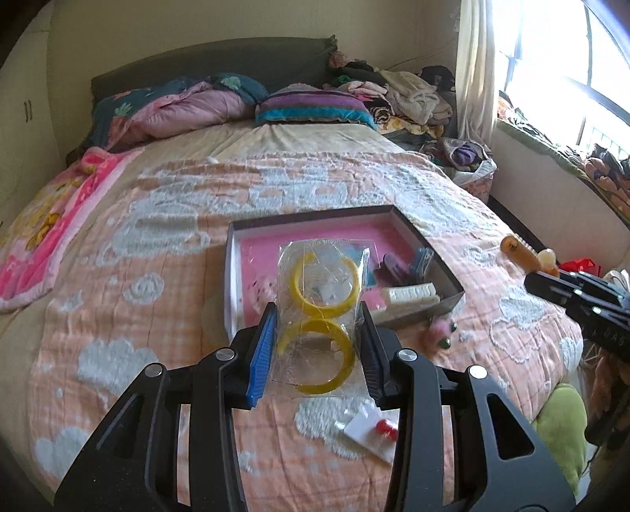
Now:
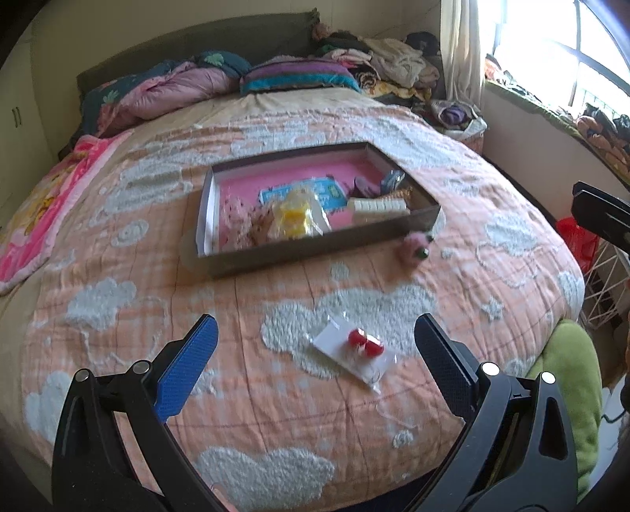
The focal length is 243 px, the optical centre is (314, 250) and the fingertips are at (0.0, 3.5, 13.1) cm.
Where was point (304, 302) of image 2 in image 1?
[335, 392]
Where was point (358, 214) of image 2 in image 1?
[393, 305]
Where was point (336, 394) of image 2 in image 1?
[362, 472]
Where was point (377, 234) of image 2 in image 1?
[404, 320]
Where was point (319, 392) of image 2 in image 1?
[348, 470]
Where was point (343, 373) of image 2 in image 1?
[369, 455]
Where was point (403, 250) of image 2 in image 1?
[427, 338]
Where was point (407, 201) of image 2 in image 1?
[435, 285]
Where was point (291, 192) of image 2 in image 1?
[320, 270]
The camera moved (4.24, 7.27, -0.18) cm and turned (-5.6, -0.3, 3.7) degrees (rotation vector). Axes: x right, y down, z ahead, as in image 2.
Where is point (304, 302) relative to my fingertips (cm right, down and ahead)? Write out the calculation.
In image 1: (335, 392)
Lens distortion: too large to triangulate
Estimated depth ≈ 24.0 cm
Right of the camera = (x - centre x) · depth / focal length = (304 - 314) · 24.0 / 243 = -1.0 cm
Down from the camera = (y - centre y) · depth / focal length = (302 - 250) · 24.0 / 243 = 5.1 cm
From the fingertips = (right, down, depth) - fingertips = (-1.0, 5.1, 24.0) - (0.0, 3.5, 13.1) = (-1.0, 1.6, 10.9) cm
Would closing now pinch that exact spot? no
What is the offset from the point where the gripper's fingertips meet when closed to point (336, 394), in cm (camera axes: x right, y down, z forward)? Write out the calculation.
In image 1: (362, 472)
Lens distortion: too large to triangulate
Estimated depth ≈ 18.0 cm
Right of the camera ≈ 1.9 cm
Down from the camera ≈ 12.2 cm
From the fingertips = (right, down, depth) - fingertips = (1.9, 12.2, 18.0) - (0.0, 3.5, 13.1) = (1.9, 8.7, 4.9) cm
Would closing now pinch that exact spot? no
